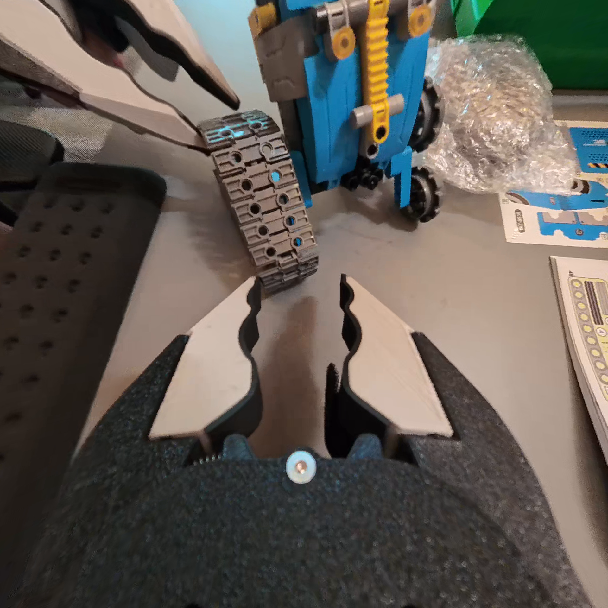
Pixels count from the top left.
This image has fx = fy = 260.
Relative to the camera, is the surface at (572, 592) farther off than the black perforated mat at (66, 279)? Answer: no
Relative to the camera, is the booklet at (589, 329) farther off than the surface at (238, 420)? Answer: yes
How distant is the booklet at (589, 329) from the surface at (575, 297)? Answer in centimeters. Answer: Around 2.3 centimeters, point to point.
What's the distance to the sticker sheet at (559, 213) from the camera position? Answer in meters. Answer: Depth: 0.201 meters.
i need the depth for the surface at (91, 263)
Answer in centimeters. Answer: About 18.3 centimeters from the camera.
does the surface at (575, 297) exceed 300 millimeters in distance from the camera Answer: no
